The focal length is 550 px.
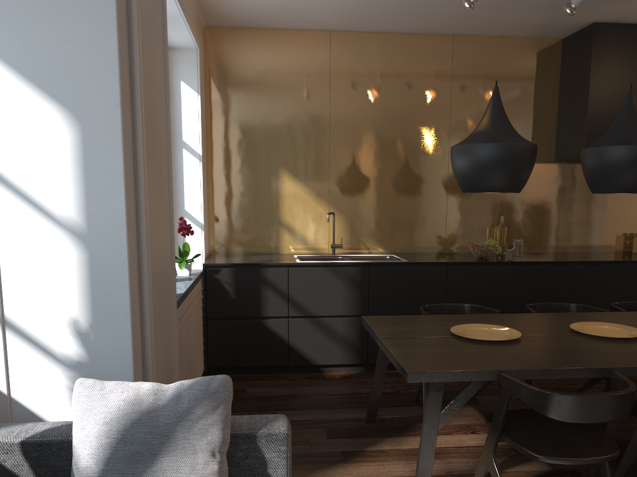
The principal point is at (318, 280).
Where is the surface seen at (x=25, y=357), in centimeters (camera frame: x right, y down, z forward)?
(-108, 29, 202)

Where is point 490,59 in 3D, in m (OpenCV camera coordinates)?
(1.51, -1.93, 4.82)

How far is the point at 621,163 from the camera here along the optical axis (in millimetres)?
2637

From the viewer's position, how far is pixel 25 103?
6.20 feet

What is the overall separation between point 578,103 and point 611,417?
342cm

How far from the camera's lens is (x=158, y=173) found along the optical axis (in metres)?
2.58

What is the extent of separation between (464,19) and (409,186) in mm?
1393

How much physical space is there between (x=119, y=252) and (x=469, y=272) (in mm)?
3049

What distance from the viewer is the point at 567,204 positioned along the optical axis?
16.7ft

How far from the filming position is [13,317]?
199 centimetres

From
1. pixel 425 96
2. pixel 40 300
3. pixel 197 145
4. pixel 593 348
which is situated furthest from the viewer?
pixel 425 96

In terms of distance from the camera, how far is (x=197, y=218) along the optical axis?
14.2 ft

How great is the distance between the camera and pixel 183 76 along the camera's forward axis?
4157 mm

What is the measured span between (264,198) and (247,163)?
0.33 metres

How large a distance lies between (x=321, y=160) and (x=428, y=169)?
969 mm

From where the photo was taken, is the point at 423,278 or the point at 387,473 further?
the point at 423,278

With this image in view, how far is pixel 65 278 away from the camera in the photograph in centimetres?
199

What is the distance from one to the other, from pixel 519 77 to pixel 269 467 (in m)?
4.38

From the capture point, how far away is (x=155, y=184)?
2.51 meters

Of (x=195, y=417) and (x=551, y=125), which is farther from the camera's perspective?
(x=551, y=125)

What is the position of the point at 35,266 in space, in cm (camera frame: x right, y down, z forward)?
(-101, -5, 197)

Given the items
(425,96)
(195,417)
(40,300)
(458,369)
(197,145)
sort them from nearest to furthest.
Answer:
(195,417) → (40,300) → (458,369) → (197,145) → (425,96)

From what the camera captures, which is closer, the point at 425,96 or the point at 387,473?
the point at 387,473
